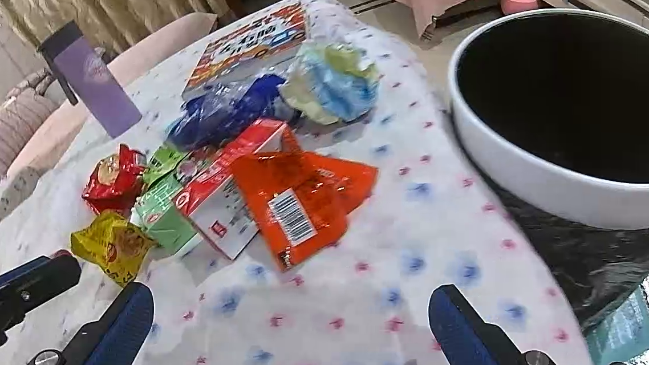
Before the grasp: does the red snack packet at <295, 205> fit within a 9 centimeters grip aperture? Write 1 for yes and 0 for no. 1
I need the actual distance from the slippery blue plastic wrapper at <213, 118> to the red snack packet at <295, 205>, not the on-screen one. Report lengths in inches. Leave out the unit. 3.9
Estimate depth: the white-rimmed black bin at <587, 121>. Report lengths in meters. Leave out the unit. 0.231
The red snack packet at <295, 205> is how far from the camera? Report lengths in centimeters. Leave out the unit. 19.2
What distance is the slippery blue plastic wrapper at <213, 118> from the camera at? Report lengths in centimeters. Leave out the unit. 24.5
